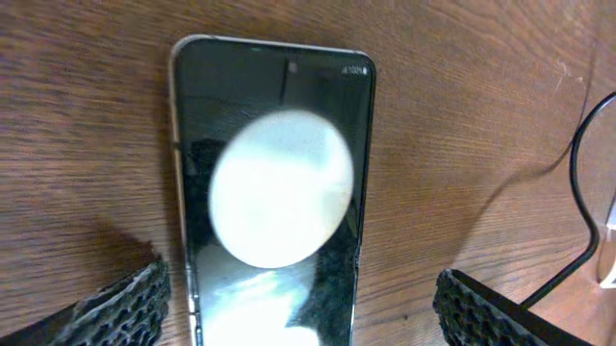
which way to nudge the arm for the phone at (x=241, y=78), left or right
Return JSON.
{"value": "left"}
